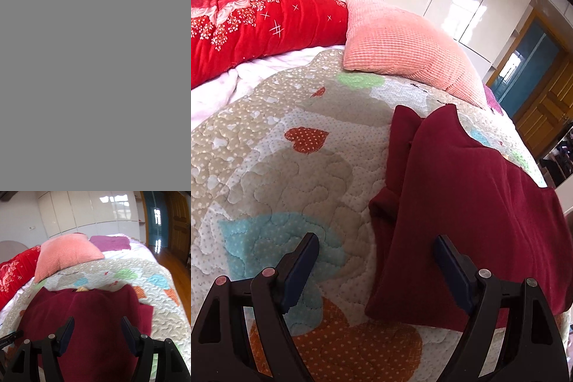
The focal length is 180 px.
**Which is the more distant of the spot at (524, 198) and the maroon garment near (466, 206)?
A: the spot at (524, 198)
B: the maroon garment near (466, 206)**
A

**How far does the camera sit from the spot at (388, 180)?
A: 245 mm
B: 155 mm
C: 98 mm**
B

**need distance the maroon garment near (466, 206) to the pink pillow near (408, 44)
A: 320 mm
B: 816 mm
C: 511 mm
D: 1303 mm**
A

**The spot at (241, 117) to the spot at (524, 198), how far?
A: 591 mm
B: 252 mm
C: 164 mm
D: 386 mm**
D

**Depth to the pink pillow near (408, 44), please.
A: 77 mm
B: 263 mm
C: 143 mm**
B

